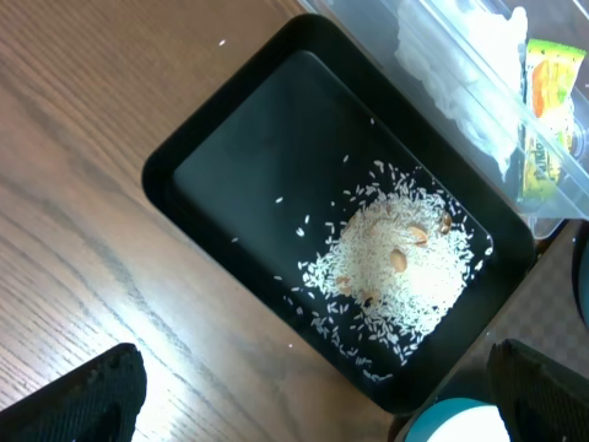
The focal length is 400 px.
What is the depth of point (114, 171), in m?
0.300
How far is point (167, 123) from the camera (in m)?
0.308
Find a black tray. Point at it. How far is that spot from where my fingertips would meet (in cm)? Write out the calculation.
Where the fingertips would meet: pixel (310, 363), depth ≈ 9.5 cm
Black tray: pixel (307, 109), depth ≈ 33.2 cm
Ahead = object depth - fingertip depth = 33.2 - 9.5 = 23.7 cm
Right of the fingertips ≈ -0.5 cm
Down from the fingertips ≈ -12.7 cm
Distance = sqrt(ahead^2 + right^2 + down^2) = sqrt(23.7^2 + (-0.5)^2 + (-12.7)^2) = 26.9 cm
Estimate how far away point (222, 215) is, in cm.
31.5
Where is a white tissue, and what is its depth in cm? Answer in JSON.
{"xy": [474, 103], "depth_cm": 31.1}
